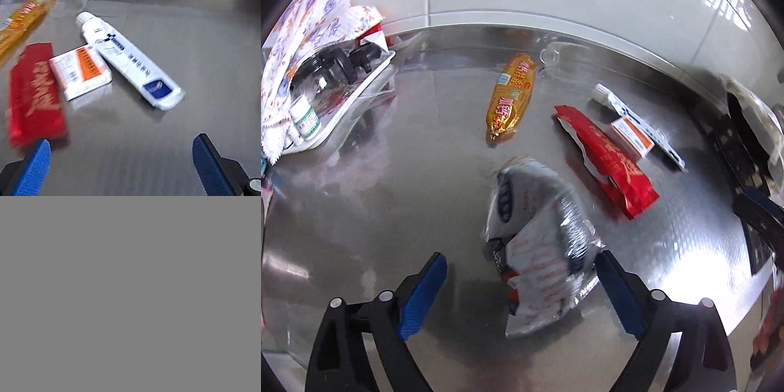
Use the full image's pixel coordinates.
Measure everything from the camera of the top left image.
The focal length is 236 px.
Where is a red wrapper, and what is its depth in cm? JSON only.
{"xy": [35, 93], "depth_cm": 22.6}
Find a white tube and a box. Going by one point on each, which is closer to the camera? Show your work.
White tube: at (127, 58), depth ≈ 26.1 cm
Box: at (80, 70), depth ≈ 23.7 cm
Compare the depths: 23.7 < 26.1
Closer to the camera: box
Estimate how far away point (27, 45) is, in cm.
28.9
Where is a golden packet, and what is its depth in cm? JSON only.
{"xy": [12, 36], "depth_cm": 30.2}
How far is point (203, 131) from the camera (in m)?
0.204
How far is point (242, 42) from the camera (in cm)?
28.3
